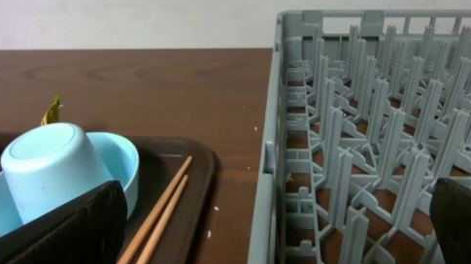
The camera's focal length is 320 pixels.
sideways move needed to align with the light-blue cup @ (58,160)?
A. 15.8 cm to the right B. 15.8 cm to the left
B. 15.8 cm to the left
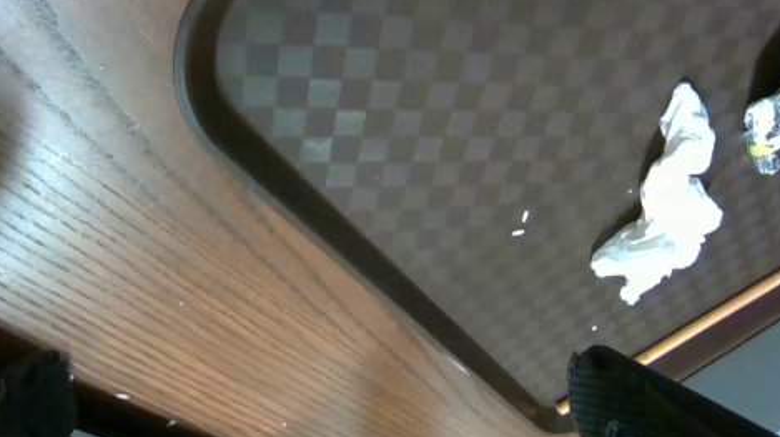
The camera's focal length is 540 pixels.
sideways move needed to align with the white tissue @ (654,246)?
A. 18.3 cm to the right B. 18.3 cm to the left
A. 18.3 cm to the right
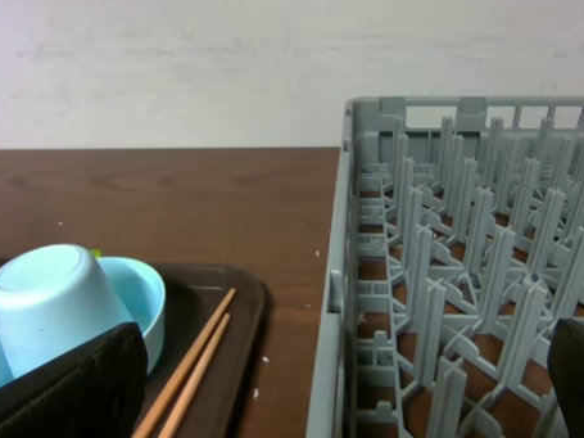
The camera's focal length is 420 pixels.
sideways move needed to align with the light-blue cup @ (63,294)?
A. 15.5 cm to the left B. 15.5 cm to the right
A. 15.5 cm to the left
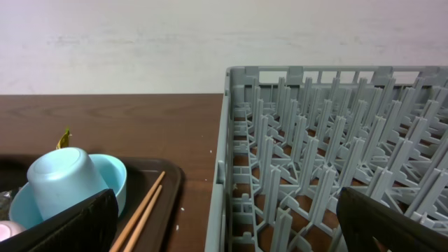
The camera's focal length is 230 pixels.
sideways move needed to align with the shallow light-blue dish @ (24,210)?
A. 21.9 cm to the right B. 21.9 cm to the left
B. 21.9 cm to the left
